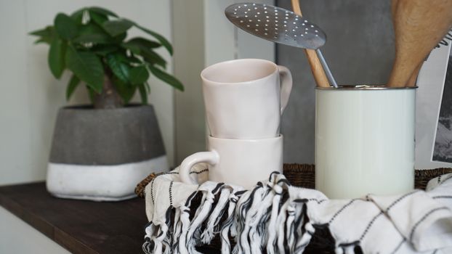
In reality, the concrete planter at <103, 152> is 17.2 centimeters wide.
The potted plant at <110, 118> has a width of 18.3 centimeters.
The actual distance between the green leaf at <86, 67> and the potted plant at <110, 118> is close to 8.5 centimeters.
The breadth of the green leaf at <86, 67> is about 3.9 centimeters.
The concrete planter at <103, 152> and the mug handle at <285, 85> are 35.1 centimeters apart.
The range from the camera to the green leaf at <86, 67> is 112.5 centimeters.
